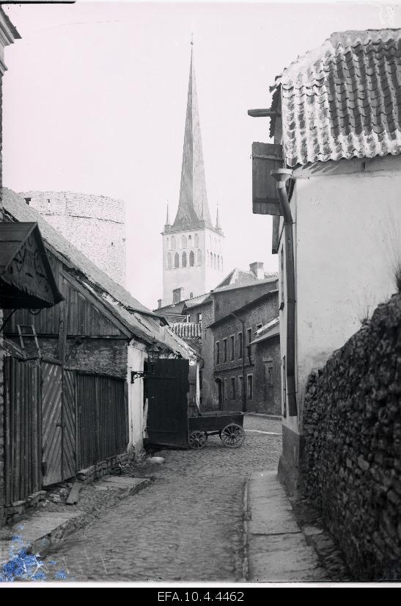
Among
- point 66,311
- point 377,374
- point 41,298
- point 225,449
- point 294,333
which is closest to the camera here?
point 377,374

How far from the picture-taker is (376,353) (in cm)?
430

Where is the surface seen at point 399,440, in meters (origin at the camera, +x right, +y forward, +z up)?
(1.19, 3.71, -0.82)

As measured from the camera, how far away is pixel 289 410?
9438mm

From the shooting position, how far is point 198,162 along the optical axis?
201 feet

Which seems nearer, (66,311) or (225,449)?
(66,311)

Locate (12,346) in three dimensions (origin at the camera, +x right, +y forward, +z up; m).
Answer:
(-3.24, 10.69, -0.74)

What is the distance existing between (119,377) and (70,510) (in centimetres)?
524

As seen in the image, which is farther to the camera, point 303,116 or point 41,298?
point 303,116

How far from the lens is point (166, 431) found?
1675cm

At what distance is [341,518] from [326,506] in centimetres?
105

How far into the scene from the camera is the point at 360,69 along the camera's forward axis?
32.0 feet

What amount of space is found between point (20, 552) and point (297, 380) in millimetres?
4545

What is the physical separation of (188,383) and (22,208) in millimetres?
6387

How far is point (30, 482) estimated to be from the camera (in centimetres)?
809

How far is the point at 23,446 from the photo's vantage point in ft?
25.8

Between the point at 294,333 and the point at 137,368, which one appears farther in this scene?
the point at 137,368

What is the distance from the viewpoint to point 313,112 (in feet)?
31.4

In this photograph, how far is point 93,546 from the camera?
6.73m

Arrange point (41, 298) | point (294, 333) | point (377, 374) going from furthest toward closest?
point (294, 333) > point (41, 298) > point (377, 374)

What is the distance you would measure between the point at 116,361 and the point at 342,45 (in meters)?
8.25

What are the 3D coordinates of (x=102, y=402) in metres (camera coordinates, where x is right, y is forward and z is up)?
(-1.90, 12.02, -1.92)

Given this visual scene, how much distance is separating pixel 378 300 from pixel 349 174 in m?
1.88
